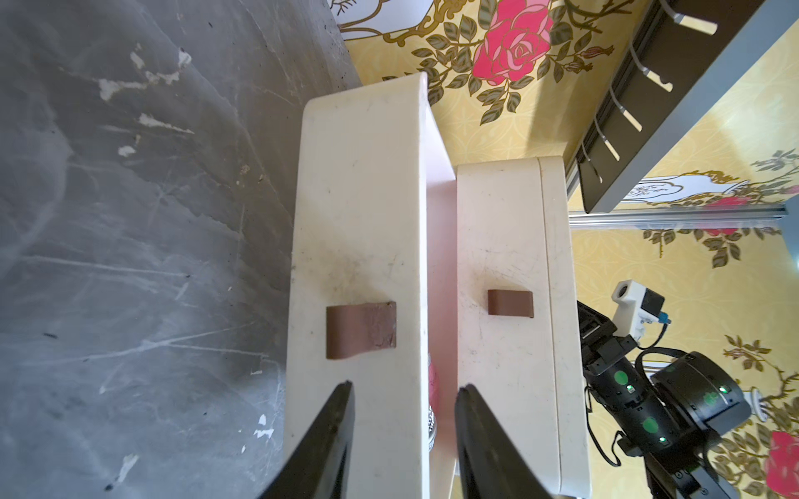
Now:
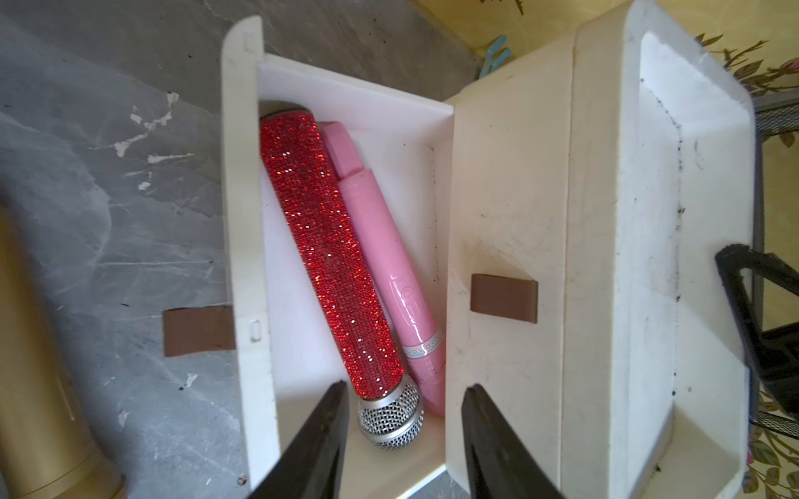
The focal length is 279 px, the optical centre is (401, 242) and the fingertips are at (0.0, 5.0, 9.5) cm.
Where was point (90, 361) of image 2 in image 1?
out of view
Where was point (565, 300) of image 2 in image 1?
[550, 300]
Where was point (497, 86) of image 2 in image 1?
[493, 173]
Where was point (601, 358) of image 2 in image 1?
[572, 329]
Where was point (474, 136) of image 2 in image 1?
[477, 198]
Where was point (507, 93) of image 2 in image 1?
[501, 179]
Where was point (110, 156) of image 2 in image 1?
[89, 93]
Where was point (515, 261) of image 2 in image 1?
[515, 280]
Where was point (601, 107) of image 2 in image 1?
[558, 201]
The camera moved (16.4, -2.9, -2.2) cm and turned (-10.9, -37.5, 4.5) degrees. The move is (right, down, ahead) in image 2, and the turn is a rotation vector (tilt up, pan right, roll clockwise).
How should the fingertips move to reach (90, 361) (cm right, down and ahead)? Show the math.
Same point in image 1: out of view, so can't triangulate
Estimated depth ≈ 19.7 cm
Right of the camera ≈ -22.0 cm
Down from the camera ≈ 7.9 cm
Offset = (right, down, depth) − fingertips = (-22.0, 7.9, 19.7) − (0.0, 5.0, 9.5) = (-22.0, 2.9, 10.2) cm
Between the fingers? no
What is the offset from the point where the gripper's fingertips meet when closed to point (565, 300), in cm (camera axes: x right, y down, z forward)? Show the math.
Same point in image 1: (550, 300)
Lens distortion: small
Without the rotation = (550, 300) rotated by (10.9, 37.5, -4.5) degrees = (1008, 240)
Parallax in x = 1008 − 565 = 443 px
Pixels from centre = 1008 − 401 = 607 px
Depth = (focal length × move right − pixels from centre × move ahead) / parallax = (279 × 16.4 − 607 × (-2.2)) / 443 = (4575.6 − (-1335.4)) / 443 = 5911 / 443 = 13.3 cm
Right of the camera = (x − centre x) × depth / focal length = (565 − 401) × 13.3 / 279 = 7.8 cm
Down from the camera = (y − centre y) × depth / focal length = (300 − 242) × 13.3 / 279 = 2.8 cm
Offset = (right, down, depth) − fingertips = (7.8, 2.8, 13.3) − (0.0, 5.0, 9.5) = (7.8, -2.2, 3.8) cm
Between the fingers? no
